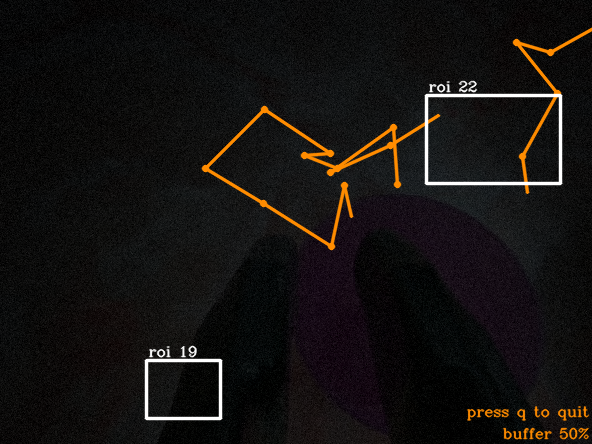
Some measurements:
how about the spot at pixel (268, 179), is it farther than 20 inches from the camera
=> no
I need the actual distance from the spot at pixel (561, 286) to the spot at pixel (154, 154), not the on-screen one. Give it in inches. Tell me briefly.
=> Close to 10.2 inches.
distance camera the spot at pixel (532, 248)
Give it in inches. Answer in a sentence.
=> It's about 8.5 inches away.
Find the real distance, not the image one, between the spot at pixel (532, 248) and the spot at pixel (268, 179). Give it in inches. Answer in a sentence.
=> It comes to 6.4 inches.
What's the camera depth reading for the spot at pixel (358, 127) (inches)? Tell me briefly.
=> Close to 10.4 inches.
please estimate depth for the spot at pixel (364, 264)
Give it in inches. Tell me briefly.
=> Around 3.6 inches.
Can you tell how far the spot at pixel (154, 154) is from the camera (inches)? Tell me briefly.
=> About 9.9 inches from the camera.
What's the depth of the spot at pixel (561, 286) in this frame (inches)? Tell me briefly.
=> About 8.0 inches.
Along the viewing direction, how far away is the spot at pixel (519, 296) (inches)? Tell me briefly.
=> Looks like 5.0 inches.
